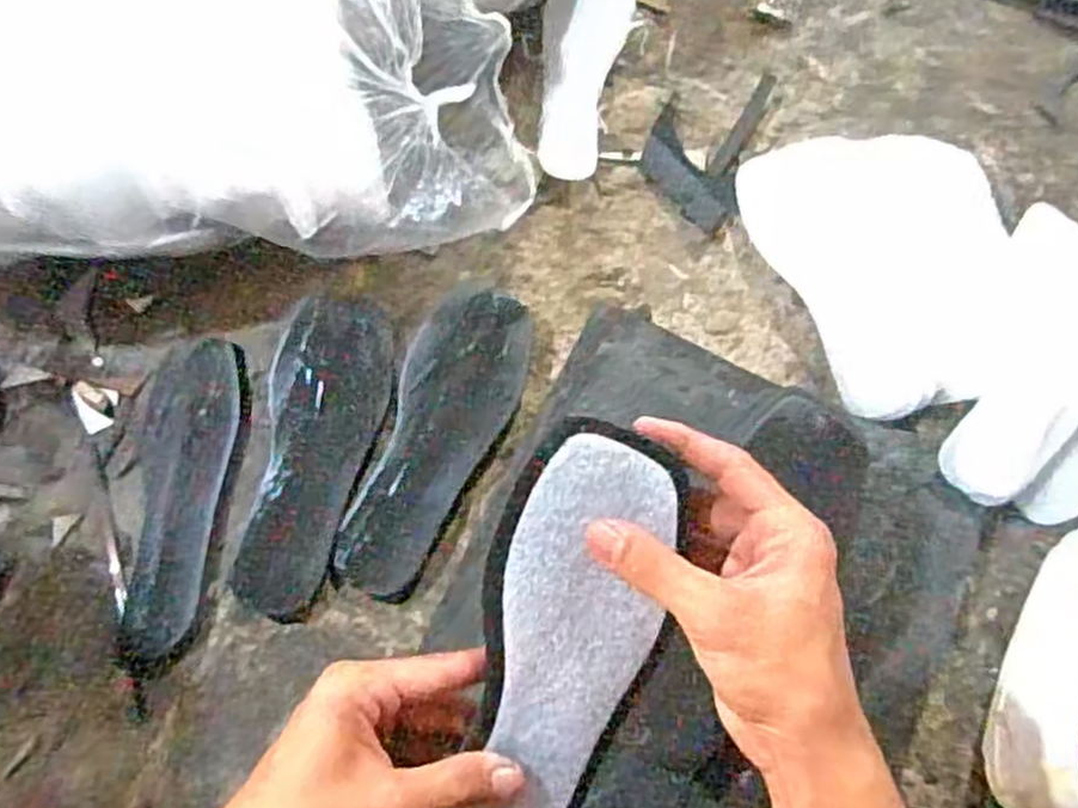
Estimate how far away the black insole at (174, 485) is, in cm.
61.5
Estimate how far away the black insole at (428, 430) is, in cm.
60.3
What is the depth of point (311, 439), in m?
0.60
